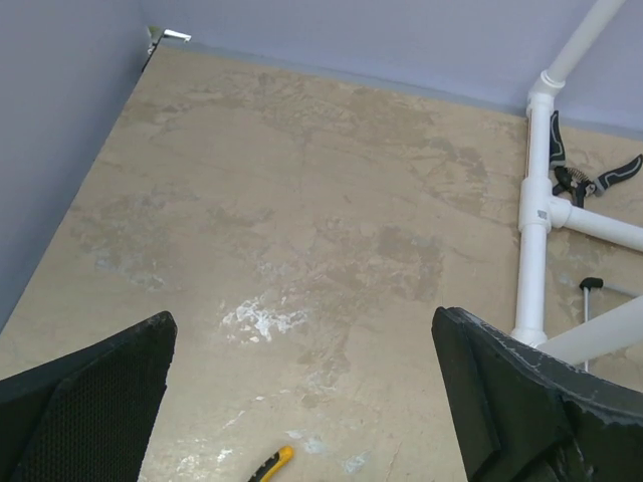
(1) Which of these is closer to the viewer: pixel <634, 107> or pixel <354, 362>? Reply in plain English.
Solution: It's pixel <354, 362>.
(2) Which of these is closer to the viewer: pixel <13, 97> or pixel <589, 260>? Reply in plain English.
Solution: It's pixel <13, 97>.
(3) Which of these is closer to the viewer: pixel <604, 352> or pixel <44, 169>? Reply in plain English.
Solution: It's pixel <604, 352>.
